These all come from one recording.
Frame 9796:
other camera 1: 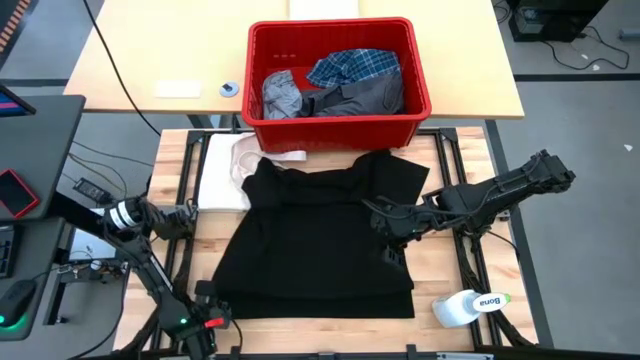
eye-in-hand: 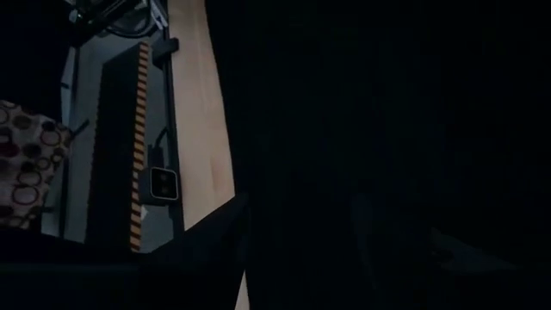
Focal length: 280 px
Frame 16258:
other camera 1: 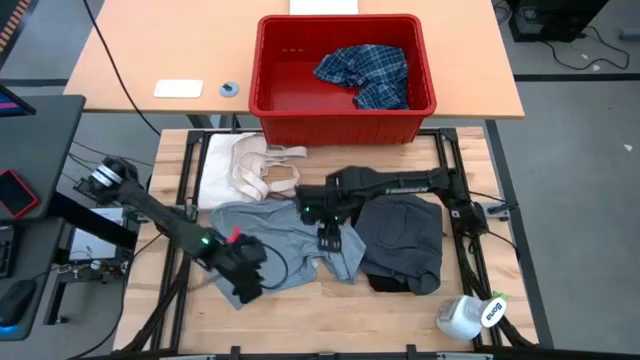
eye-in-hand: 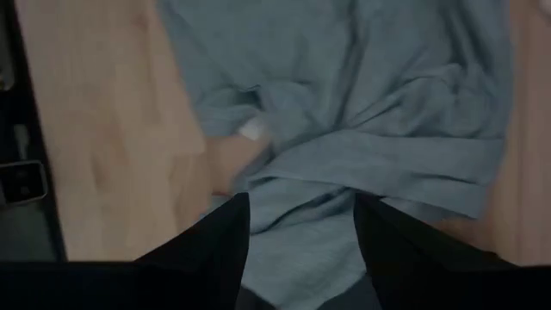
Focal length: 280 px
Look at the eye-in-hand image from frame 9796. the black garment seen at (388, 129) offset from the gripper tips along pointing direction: 19.7 cm
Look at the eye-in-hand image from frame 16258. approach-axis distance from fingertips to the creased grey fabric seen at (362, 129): 14.1 cm
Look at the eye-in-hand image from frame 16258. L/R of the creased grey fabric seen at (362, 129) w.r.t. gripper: right
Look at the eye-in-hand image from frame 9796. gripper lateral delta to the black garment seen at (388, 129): 10.9 cm right
